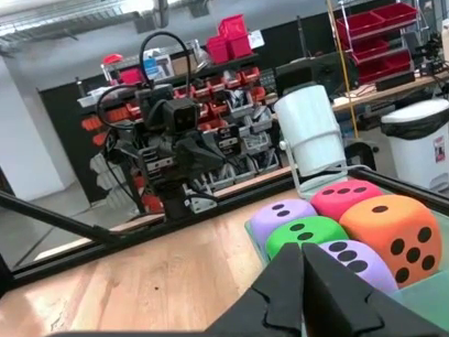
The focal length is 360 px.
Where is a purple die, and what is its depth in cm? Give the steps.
Position in the image: (351, 251)
Edge pixels: (337, 241), (396, 286)
Apparent span = sqrt((396 - 337)**2 + (286 - 241)**2) = 74 px
Real span ~ 6.2 cm
Distance from the camera = focal length * real span / apparent span = 360 * 6.2 / 74 = 30.2 cm
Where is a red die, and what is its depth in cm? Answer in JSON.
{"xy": [336, 198], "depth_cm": 43.4}
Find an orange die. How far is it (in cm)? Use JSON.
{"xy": [390, 221], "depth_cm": 34.4}
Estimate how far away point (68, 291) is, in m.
0.613
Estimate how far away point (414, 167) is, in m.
2.228
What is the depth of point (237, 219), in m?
0.698
